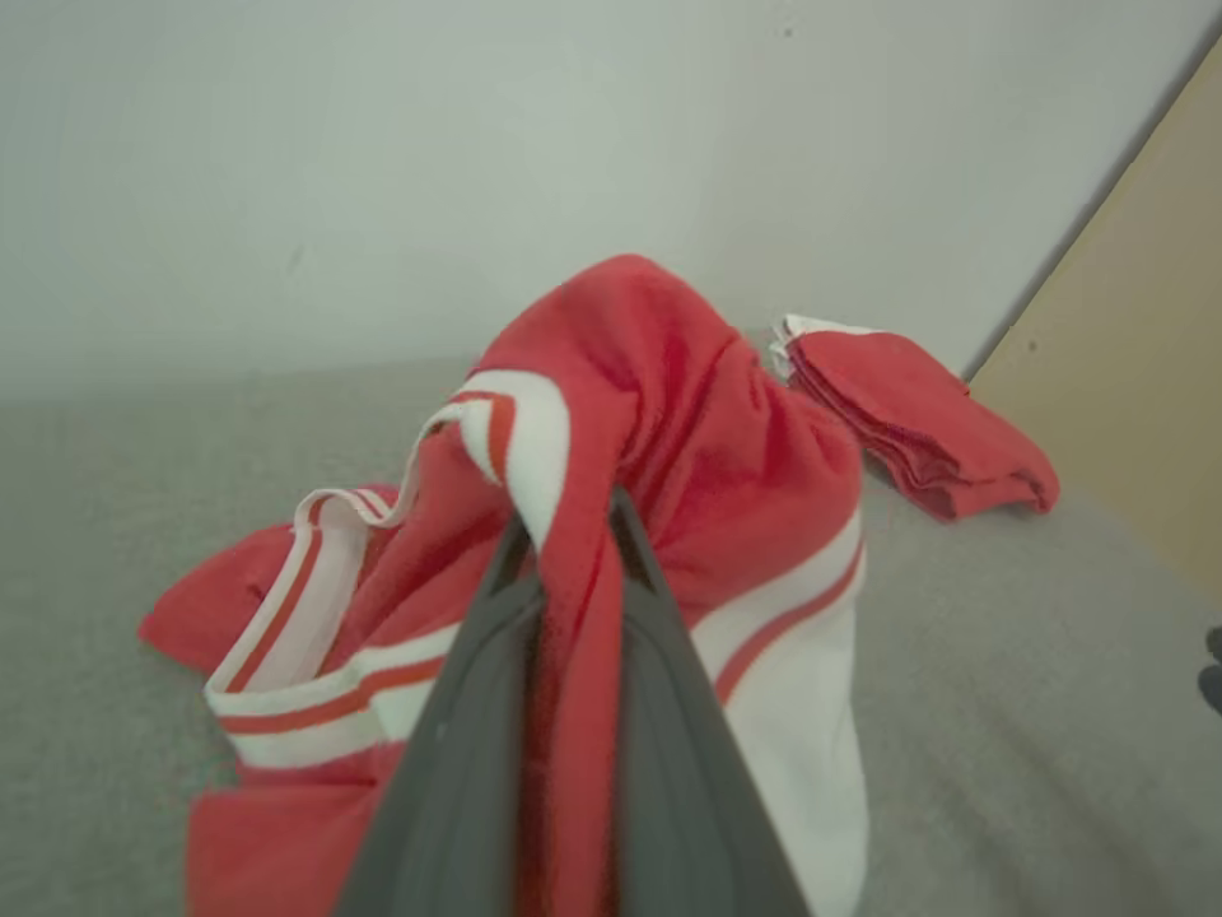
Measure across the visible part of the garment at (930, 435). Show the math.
Physical span ≈ 16.7 cm
Edges: (791, 316), (1008, 502)
Span in the image = √((1008 - 791)² + (502 - 316)²) = 286 px
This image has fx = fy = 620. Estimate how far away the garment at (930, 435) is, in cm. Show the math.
Distance = focal length · physical span / span in the image = 620 · 16.7 / 286 = 36.2 cm
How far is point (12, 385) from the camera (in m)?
0.360
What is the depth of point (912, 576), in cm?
29.9
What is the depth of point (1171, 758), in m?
0.267
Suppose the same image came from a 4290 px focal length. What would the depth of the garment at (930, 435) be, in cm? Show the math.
Distance = focal length · physical span / span in the image = 4290 · 16.7 / 286 = 250.5 cm
